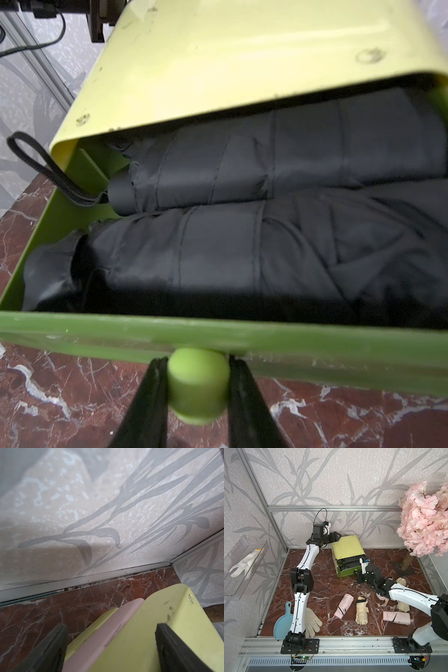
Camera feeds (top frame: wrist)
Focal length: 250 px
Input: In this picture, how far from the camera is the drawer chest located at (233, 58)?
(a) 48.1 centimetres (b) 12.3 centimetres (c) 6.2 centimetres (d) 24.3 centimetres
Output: (b)
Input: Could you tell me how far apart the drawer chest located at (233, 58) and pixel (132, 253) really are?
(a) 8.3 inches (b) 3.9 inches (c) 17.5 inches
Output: (b)
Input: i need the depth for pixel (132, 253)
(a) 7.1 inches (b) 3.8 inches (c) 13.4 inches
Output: (b)
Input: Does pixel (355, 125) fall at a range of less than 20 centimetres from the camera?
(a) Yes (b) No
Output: (a)
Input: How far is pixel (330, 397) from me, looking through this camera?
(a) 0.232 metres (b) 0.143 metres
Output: (a)
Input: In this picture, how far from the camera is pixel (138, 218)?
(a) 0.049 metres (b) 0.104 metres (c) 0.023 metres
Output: (b)
